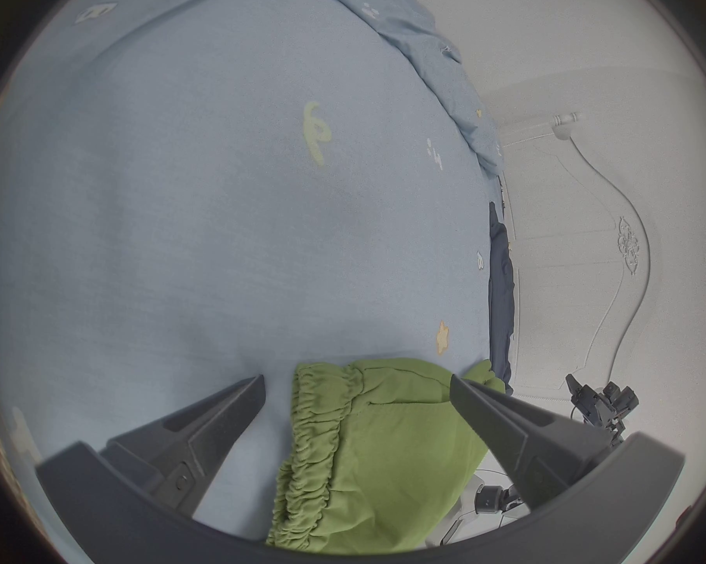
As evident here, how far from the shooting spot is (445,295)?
0.713 feet

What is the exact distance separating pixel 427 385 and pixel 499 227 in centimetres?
50.2

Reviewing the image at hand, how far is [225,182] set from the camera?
7.4 cm

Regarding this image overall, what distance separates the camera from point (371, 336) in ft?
0.427

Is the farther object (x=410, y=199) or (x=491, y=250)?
(x=491, y=250)

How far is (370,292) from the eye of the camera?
13.1 cm

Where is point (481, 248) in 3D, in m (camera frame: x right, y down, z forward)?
(0.266, -0.071, 0.369)

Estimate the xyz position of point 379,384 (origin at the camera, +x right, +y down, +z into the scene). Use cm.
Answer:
(1.5, 5.9, 10.7)

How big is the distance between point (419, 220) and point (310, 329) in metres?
0.146

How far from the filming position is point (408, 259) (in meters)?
0.166

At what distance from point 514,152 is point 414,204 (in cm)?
111.2

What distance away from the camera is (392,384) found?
0.113 metres

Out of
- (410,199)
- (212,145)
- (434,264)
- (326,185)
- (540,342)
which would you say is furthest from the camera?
(540,342)

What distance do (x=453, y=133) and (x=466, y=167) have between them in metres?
0.079

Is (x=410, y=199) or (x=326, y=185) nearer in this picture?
(x=326, y=185)

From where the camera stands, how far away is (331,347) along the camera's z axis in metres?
0.108

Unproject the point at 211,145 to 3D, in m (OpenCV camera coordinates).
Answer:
(-0.063, -0.061, 0.068)

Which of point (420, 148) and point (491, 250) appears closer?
point (420, 148)

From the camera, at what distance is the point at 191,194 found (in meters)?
0.064

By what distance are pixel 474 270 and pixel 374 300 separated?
10.61 inches

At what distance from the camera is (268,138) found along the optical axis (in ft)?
0.285

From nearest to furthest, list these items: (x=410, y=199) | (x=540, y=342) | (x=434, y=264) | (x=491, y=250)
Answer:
(x=410, y=199) < (x=434, y=264) < (x=491, y=250) < (x=540, y=342)

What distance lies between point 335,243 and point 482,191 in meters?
0.525
